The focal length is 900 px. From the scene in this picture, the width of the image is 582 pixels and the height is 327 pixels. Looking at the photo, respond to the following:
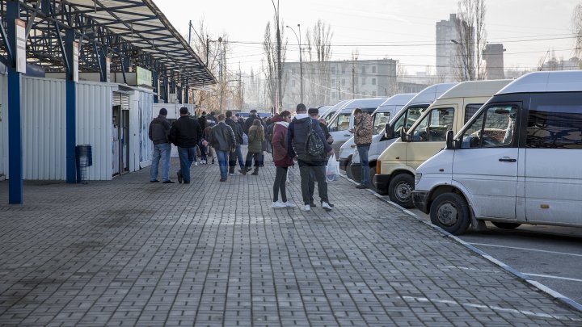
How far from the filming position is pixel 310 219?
13656 millimetres

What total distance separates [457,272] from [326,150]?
6117mm

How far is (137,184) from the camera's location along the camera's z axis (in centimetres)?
2127

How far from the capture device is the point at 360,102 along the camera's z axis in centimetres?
3011

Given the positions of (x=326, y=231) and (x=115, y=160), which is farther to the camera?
(x=115, y=160)

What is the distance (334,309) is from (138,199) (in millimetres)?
10610

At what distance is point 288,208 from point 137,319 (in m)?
8.64

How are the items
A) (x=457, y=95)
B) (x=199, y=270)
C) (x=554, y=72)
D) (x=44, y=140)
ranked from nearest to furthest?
(x=199, y=270) < (x=554, y=72) < (x=457, y=95) < (x=44, y=140)

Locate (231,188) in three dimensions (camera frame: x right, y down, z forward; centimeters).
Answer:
(-132, 56, 2003)

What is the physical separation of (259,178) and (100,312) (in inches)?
664

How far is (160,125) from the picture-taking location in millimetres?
21641

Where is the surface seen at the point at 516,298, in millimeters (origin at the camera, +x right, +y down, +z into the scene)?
(1916, 1149, 7676)

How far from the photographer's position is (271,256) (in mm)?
9859

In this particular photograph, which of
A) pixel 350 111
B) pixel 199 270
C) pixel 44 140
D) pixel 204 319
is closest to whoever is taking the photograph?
pixel 204 319

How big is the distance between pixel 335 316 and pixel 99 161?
16.2m

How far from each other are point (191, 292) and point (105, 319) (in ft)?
3.84

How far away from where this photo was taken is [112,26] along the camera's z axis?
2516cm

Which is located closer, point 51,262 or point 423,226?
point 51,262

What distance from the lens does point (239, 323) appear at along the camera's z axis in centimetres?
658

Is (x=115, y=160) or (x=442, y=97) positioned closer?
(x=442, y=97)

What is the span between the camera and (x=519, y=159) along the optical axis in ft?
39.0

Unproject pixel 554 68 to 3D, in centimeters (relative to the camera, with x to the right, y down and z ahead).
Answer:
(2292, -831, 7856)

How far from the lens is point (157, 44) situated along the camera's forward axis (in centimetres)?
3067
